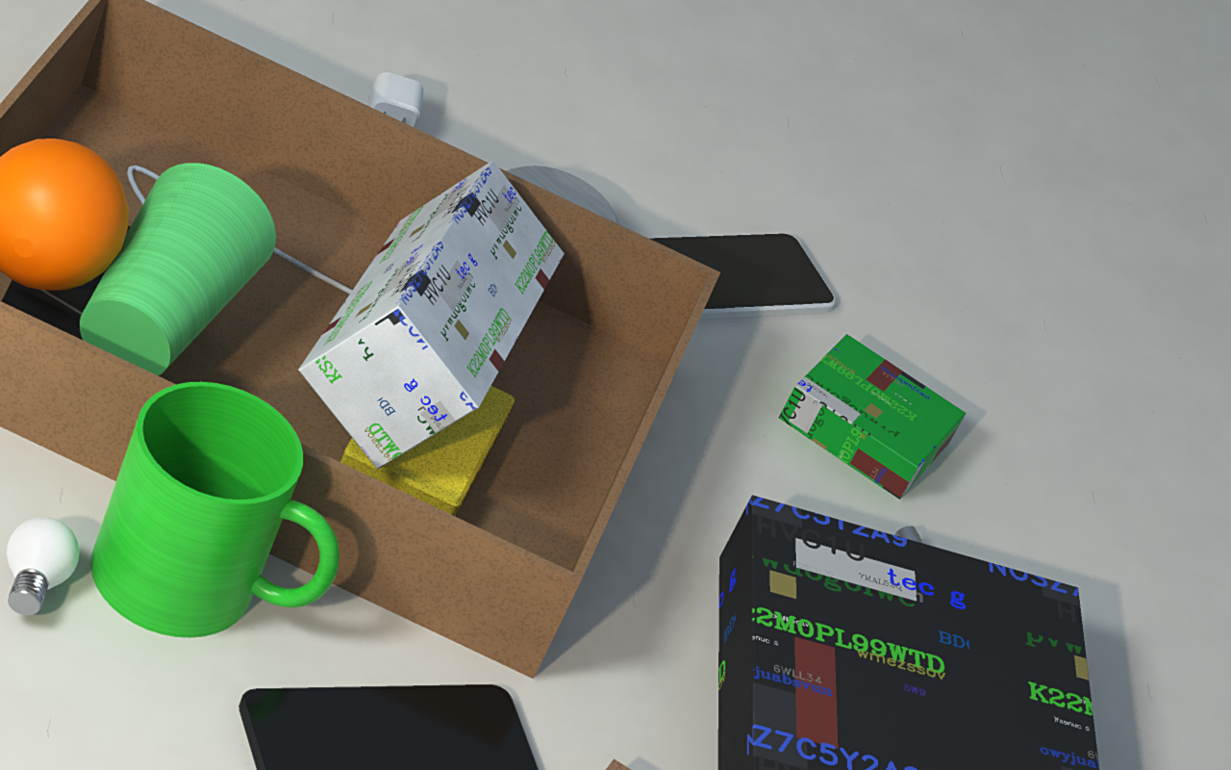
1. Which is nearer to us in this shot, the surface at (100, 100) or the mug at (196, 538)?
The mug at (196, 538).
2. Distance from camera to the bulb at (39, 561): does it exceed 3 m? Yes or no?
No.
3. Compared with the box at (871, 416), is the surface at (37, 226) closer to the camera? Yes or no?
Yes.
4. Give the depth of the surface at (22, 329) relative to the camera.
1.63 m.
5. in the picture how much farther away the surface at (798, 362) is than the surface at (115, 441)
0.29 m.
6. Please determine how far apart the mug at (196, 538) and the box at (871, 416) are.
0.49 m.
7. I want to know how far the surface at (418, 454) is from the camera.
1.73 m.
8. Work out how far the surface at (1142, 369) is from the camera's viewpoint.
2.07 m.
